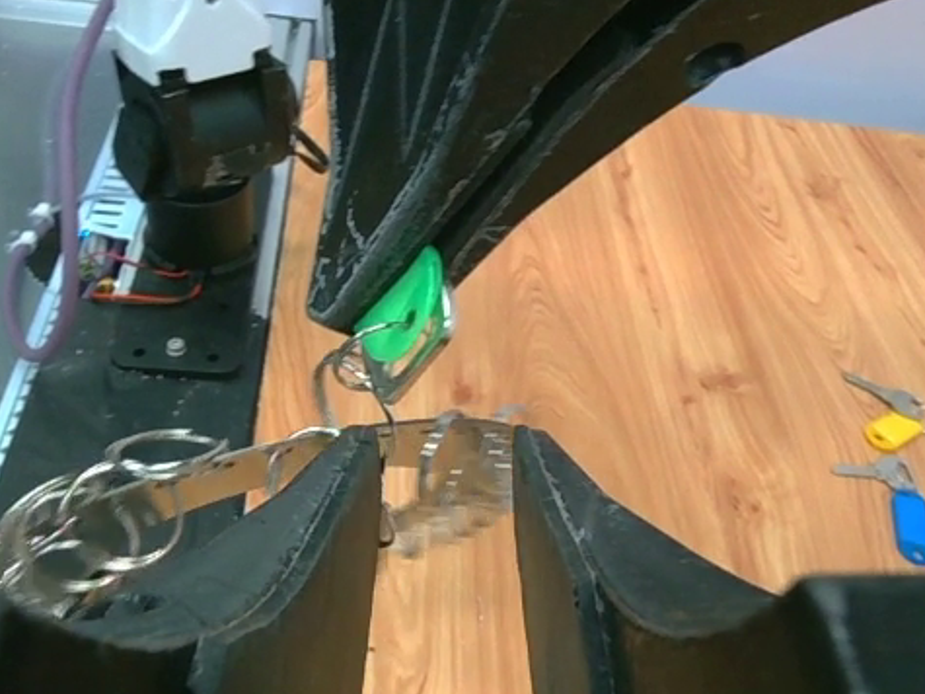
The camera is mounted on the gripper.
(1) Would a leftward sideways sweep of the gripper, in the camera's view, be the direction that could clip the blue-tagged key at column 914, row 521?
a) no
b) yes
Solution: a
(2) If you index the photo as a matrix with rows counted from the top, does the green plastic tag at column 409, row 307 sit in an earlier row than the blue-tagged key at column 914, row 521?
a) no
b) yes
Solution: b
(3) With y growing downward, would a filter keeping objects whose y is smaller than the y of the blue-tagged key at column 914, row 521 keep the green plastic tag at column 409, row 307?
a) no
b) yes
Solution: b
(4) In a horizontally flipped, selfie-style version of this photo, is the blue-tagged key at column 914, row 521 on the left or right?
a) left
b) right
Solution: a
